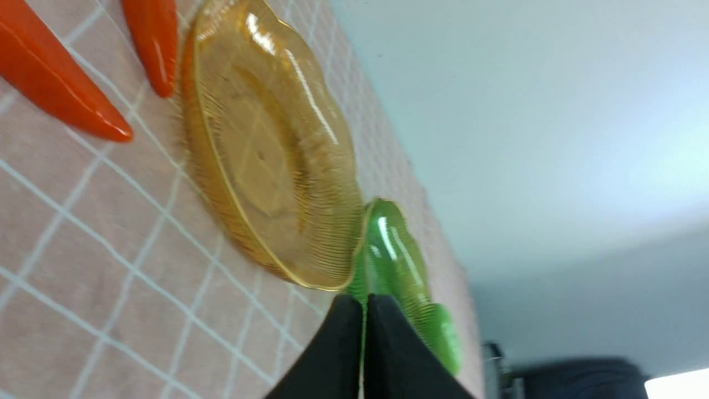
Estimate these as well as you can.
1. How far is the point at (x=551, y=267) from where the picture was taken? Use centimetres. Tell me briefly.
118.2 cm or so.
2. Compute the depth of the point at (x=299, y=129) in camera coordinates. Use centimetres. Tell me briefly.
47.7 cm, roughly.
3. How much distance separates the camera from the point at (x=235, y=110)? Use centimetres. Tell me briefly.
39.2 cm or so.
4. What's the depth of the point at (x=162, y=164) in this frame? Use centimetres. Tell me briefly.
Roughly 29.6 cm.
5. The point at (x=406, y=133) — depth? Use centimetres. Answer in a sentence.
The camera is 91.8 cm from the point at (x=406, y=133).
6. What's the range from the camera to the point at (x=216, y=315)? Use centimetres. Answer in a sentence.
I'd estimate 30.9 cm.
7. what is distance between the point at (x=162, y=164) and the point at (x=235, y=110)
Use centimetres. Tell me briefly.
Around 11.0 cm.
